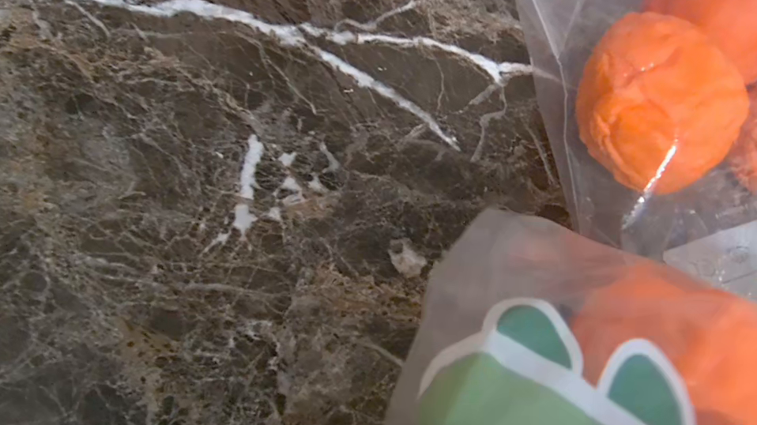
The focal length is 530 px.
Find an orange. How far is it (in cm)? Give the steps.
Position in the image: (662, 100)
Opposite edges: (597, 44), (717, 163)
Size in the image = sqrt((717 - 597)**2 + (163 - 44)**2) = 169 px
Physical size ~ 6.8 cm
Depth = focal length * physical size / size in the image = 530 * 6.8 / 169 = 21.3 cm
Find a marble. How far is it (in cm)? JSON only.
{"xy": [103, 114], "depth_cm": 21.2}
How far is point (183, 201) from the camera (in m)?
0.208
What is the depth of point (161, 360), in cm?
18.9
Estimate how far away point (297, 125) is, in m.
0.231
